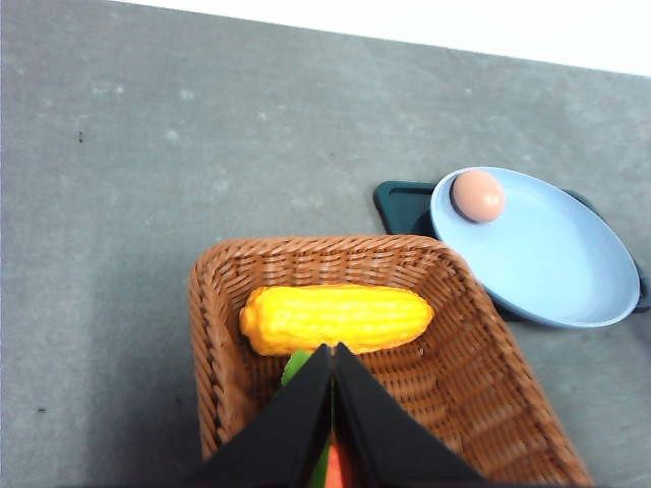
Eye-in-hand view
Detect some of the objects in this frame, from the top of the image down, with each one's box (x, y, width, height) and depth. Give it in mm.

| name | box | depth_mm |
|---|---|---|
| light blue plate | [430, 167, 210, 160] | 474 |
| orange egg | [452, 170, 54, 53] | 457 |
| dark green tray | [373, 181, 278, 139] | 471 |
| brown woven basket | [189, 236, 402, 249] | 315 |
| yellow toy corn | [240, 285, 194, 71] | 276 |

